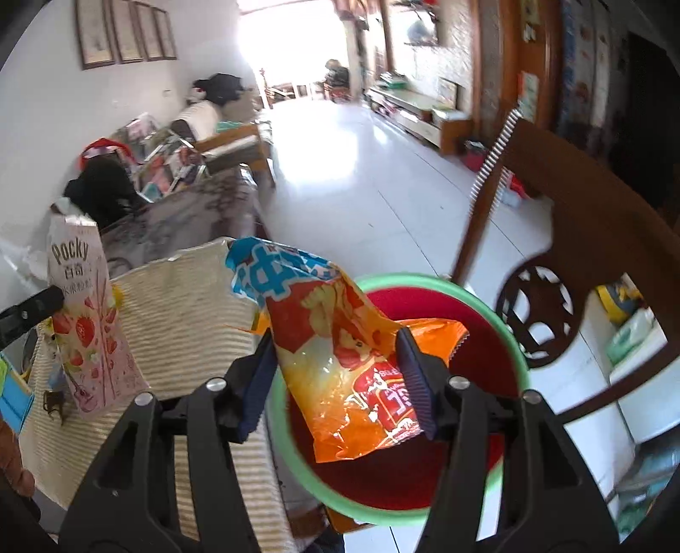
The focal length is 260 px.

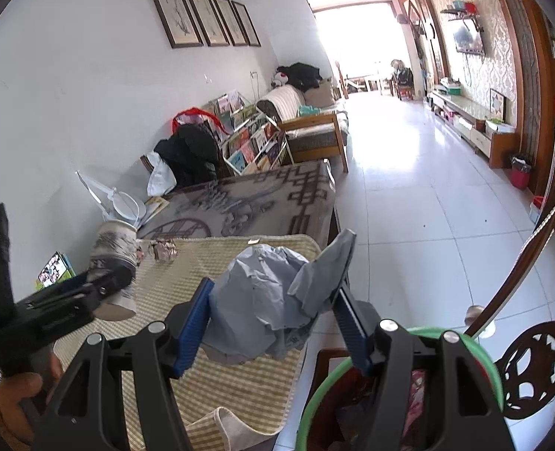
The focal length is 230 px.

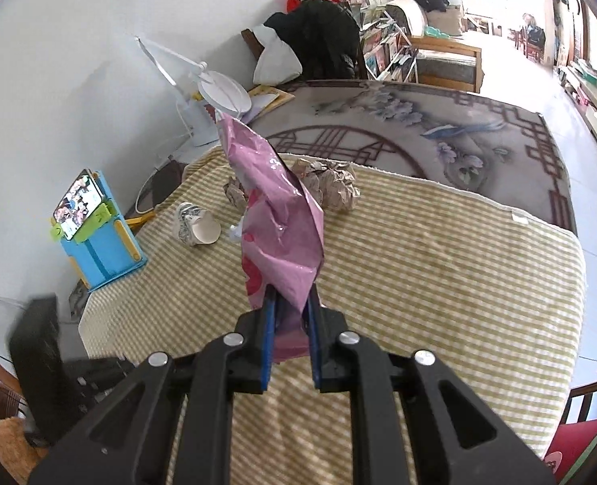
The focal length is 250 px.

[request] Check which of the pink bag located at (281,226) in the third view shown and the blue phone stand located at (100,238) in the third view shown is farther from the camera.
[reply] The blue phone stand
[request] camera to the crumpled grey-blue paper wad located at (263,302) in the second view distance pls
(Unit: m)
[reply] 0.09 meters
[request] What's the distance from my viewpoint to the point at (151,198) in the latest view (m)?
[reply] 0.51 meters
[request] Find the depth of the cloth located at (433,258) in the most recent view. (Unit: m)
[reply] 0.25 meters
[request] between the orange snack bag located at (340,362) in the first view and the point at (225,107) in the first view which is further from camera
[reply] The point at (225,107) in the first view
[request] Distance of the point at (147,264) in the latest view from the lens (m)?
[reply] 0.37 meters
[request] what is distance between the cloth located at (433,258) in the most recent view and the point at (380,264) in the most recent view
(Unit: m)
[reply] 0.06 meters
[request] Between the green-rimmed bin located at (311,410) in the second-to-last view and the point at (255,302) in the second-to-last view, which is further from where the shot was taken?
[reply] The green-rimmed bin located at (311,410) in the second-to-last view
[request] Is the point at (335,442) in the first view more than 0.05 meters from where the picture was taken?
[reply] Yes
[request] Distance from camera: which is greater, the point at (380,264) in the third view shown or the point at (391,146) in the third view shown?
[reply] The point at (391,146) in the third view shown
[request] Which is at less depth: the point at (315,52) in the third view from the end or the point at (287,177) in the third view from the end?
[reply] The point at (287,177) in the third view from the end
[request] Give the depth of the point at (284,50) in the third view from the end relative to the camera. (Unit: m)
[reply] 3.55 meters
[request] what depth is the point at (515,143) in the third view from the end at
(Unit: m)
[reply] 0.27 meters
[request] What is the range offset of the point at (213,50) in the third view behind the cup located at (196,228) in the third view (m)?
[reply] 0.22 meters
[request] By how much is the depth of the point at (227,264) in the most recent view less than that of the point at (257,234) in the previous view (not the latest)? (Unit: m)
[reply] 0.20 meters
